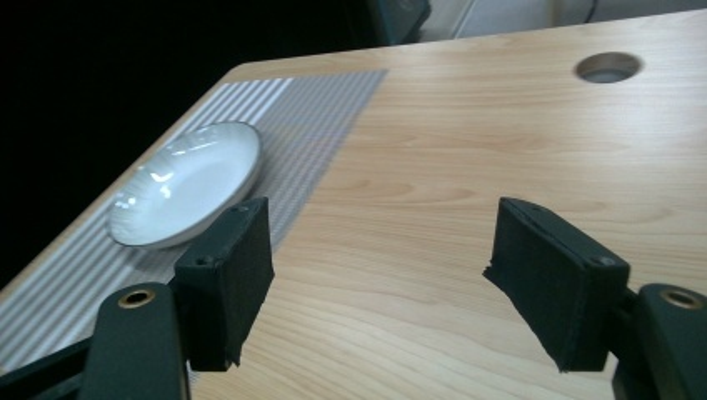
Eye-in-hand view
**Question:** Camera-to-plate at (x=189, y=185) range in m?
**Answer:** Maybe 0.421 meters.

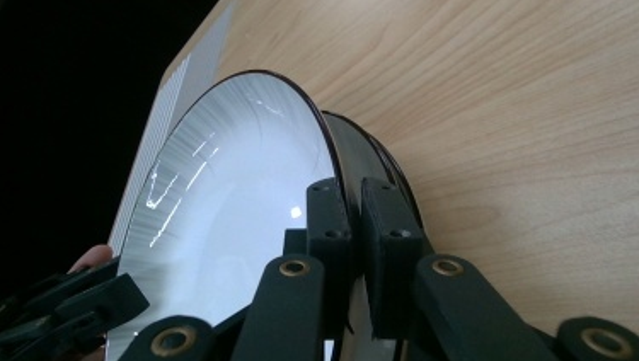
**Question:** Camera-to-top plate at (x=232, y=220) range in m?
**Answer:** Maybe 0.200 meters.

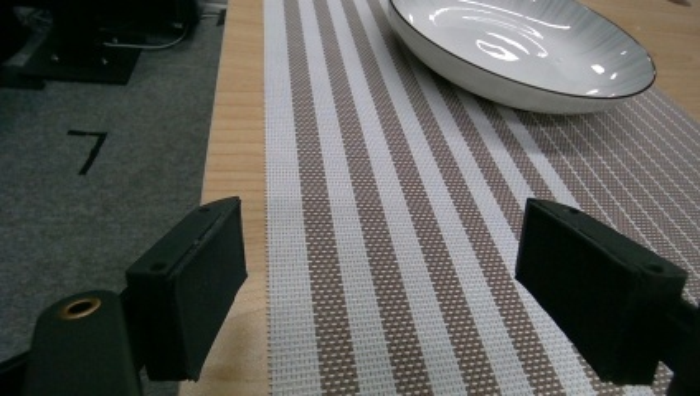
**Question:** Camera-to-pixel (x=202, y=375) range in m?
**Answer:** Maybe 0.103 meters.

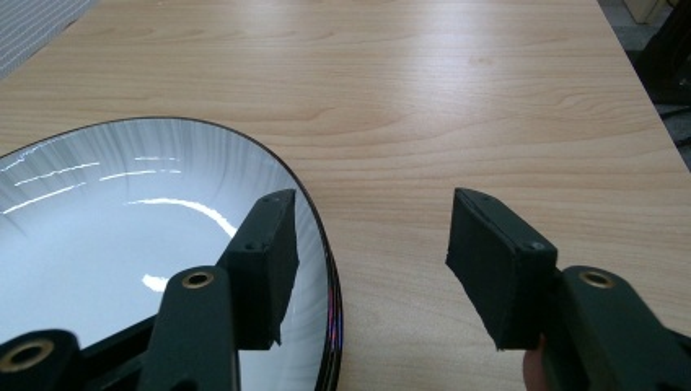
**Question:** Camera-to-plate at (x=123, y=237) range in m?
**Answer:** Maybe 0.159 meters.

